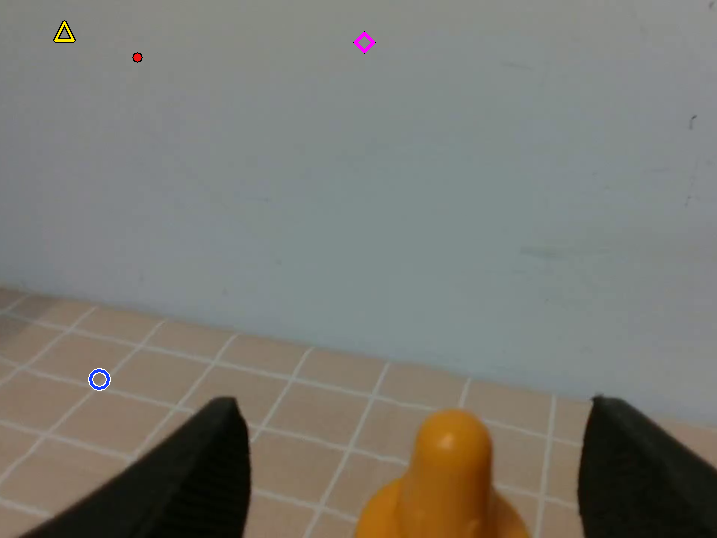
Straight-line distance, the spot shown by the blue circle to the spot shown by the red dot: 17 cm.
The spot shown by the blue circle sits 38 cm from the camera.
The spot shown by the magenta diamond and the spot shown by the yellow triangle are 16 cm apart.
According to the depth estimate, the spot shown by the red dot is 35 cm from the camera.
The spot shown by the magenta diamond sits 31 cm from the camera.
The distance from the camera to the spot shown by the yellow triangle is 35 cm.
